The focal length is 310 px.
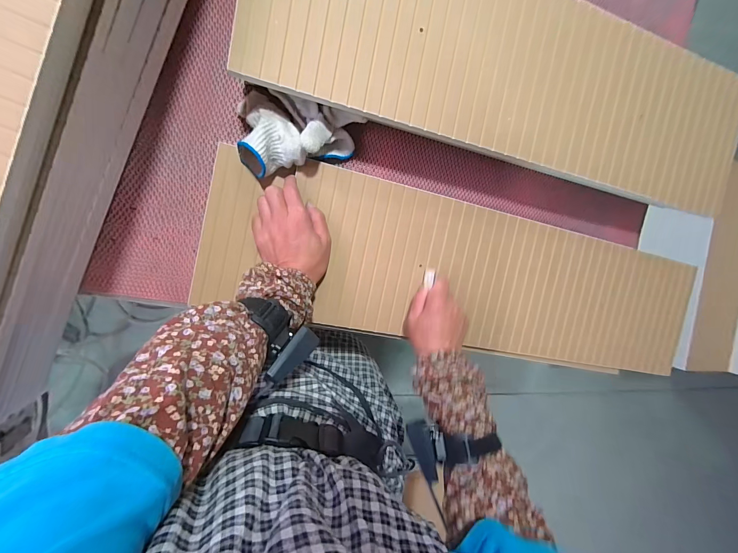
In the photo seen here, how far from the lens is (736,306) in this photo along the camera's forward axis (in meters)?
1.018

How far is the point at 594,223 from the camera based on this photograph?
536mm

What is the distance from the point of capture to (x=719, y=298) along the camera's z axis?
3.490ft

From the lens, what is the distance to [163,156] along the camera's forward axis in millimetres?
413

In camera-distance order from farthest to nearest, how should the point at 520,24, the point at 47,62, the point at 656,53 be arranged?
the point at 656,53
the point at 520,24
the point at 47,62

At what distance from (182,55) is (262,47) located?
139mm

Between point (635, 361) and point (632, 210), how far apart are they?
0.893ft

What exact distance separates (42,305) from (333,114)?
15.53 inches

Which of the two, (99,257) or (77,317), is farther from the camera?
(77,317)

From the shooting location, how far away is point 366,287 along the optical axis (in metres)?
0.460

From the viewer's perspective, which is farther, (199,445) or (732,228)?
(732,228)

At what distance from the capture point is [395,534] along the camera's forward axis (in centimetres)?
24.3

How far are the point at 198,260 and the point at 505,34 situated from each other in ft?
1.632

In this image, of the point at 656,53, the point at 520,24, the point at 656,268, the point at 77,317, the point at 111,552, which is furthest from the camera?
the point at 77,317

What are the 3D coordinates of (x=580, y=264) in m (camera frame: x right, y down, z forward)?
(0.364, -0.021, 0.533)

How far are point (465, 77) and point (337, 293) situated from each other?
1.086ft

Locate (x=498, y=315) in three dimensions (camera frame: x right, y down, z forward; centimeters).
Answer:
(21.3, 6.5, 51.2)

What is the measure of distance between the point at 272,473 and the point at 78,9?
1.353 feet

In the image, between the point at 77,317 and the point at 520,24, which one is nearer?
the point at 520,24

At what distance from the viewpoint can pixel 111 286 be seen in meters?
0.409

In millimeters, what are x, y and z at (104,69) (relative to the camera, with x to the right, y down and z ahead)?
(-255, -200, 300)

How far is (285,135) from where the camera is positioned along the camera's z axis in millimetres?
383

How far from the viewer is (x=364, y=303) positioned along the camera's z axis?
1.515ft
